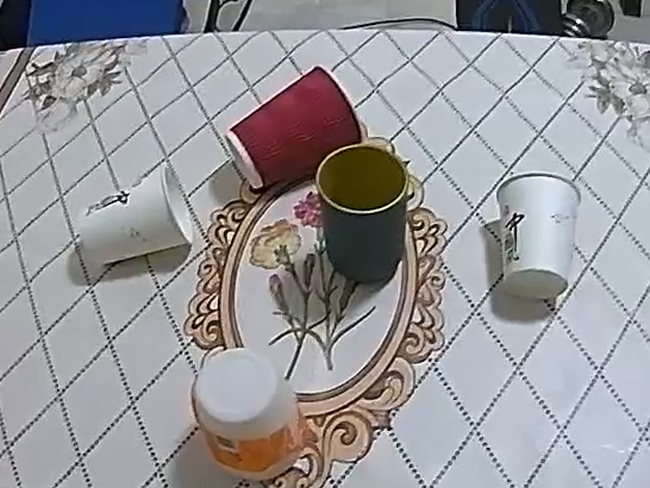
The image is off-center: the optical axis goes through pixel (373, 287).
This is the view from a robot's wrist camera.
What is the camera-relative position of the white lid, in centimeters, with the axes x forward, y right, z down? [47.8, -8.4, 7.7]
